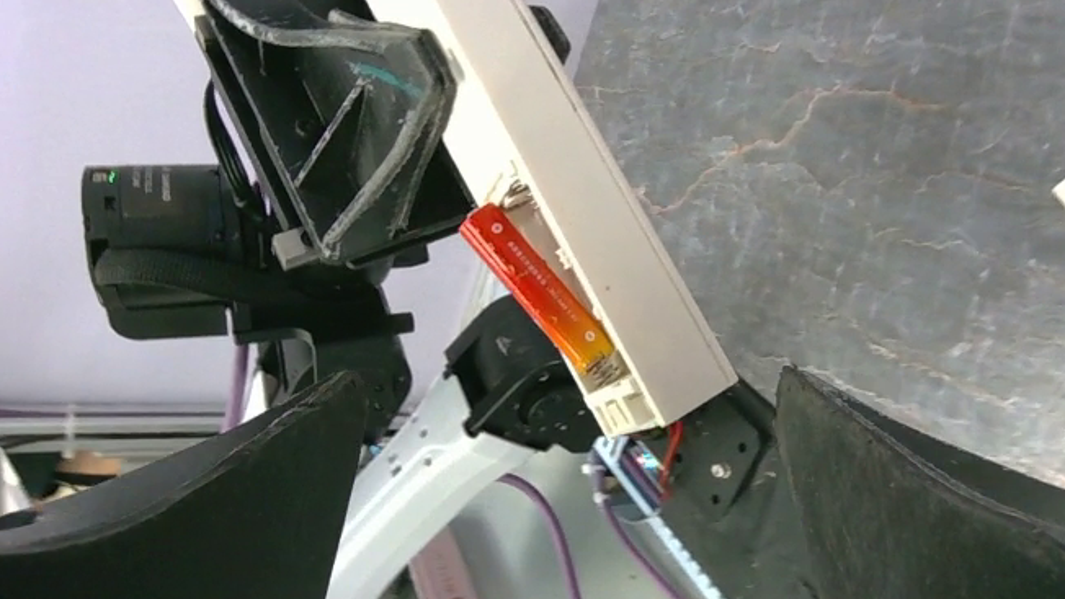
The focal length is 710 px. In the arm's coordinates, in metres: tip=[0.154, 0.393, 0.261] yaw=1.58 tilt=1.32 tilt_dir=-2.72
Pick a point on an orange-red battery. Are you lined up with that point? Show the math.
Orange-red battery: pixel (539, 291)
Going straight down, the gripper lands at: (604, 388)
Offset right in the picture ≈ -0.005 m
Offset up in the picture ≈ 0.021 m
Picture right, in the arm's axes = (cos(yaw), sin(yaw)) = (cos(1.58), sin(1.58)) = (-0.009, 1.000)
Picture up, in the arm's axes = (-sin(yaw), cos(yaw)) = (-1.000, -0.009)
Move = offset right × picture right + offset up × picture up = -0.005 × (-0.009, 1.000) + 0.021 × (-1.000, -0.009) = (-0.021, -0.005) m
New position = tip + move = (0.154, 0.393) + (-0.021, -0.005) = (0.133, 0.388) m
Length of the move = √((-0.021)² + (-0.005)²) = 0.022 m
Lined up (within 0.02 m)? 0.022 ≥ 0.02, so no
